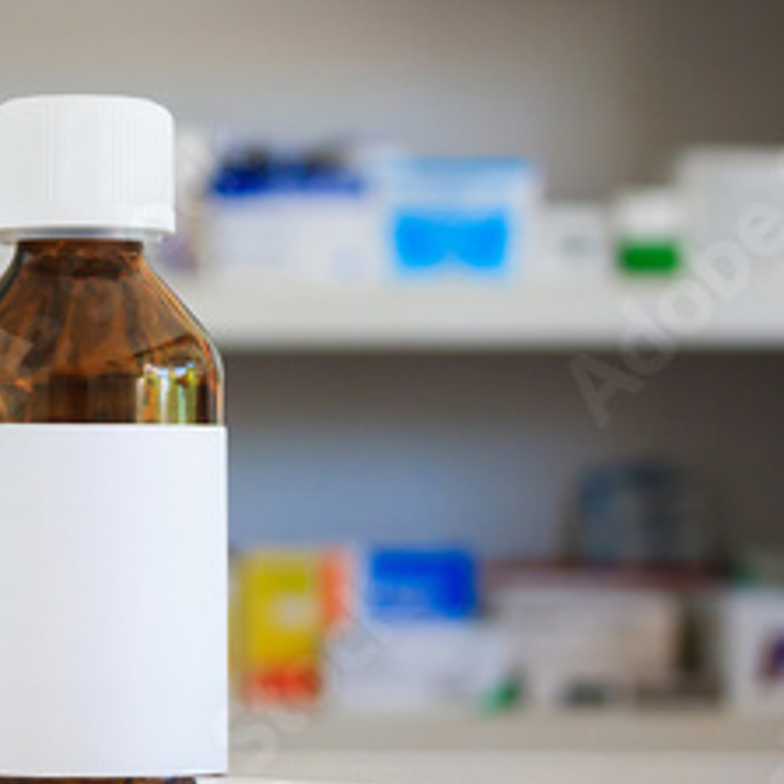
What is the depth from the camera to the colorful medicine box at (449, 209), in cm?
160.7
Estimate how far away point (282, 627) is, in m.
1.606
